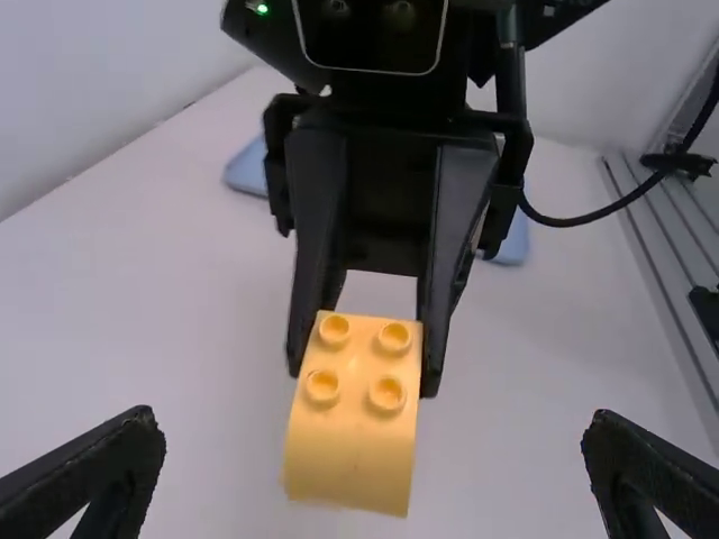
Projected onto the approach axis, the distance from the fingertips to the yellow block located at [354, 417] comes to 0.009 meters.
